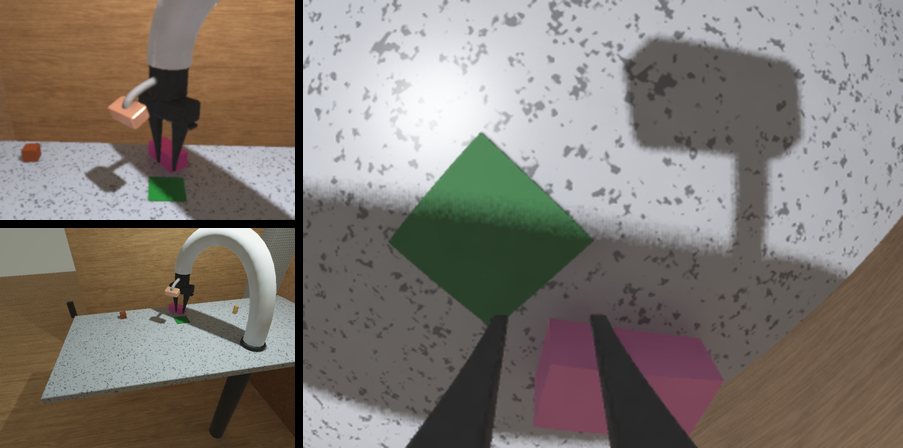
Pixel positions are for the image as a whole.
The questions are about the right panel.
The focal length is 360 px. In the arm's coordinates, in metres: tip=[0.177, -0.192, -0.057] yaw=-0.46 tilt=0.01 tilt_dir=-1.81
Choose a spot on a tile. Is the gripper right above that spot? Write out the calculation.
Tile: pixel (489, 233)
Spot straight below the gripper: (548, 291)
Error right in the picture ≈ -0.027 m
Error up in the picture ≈ 0.031 m
Picture right, in the arm's axes = (cos(yaw), sin(yaw)) = (cos(-0.46), sin(-0.46)) = (0.896, -0.444)
Picture up, in the arm's axes = (-sin(yaw), cos(yaw)) = (0.444, 0.896)
Move = error right · picture right + error up · picture up = -0.027 · (0.896, -0.444) + 0.031 · (0.444, 0.896) = (-0.010, 0.040) m
Target = tip + move = (0.177, -0.192) + (-0.010, 0.040) = (0.167, -0.152) m
Length of the move = √((-0.010)² + 0.040²) = 0.041 m
Lined up (within 0.02 m)? 0.041 ≥ 0.02, so no
